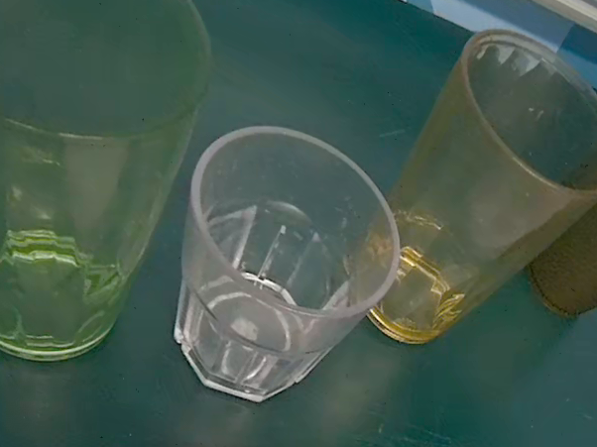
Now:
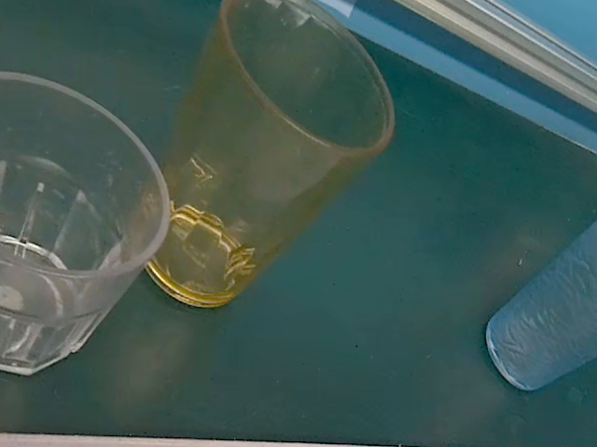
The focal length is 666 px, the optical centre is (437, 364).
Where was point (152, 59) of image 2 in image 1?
[371, 106]
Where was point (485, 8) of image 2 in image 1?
out of view
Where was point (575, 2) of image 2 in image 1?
out of view
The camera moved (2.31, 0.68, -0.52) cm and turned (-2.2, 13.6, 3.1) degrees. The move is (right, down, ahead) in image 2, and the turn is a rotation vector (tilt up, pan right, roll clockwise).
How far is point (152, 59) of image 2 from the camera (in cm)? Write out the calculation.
Match in image 1: (371, 106)
Lens distortion: small, but non-square pixels can throw off triangulation
Depth: about 39.6 cm
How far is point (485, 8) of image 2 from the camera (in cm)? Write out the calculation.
Match in image 1: out of view, so can't triangulate
Depth: about 54.3 cm
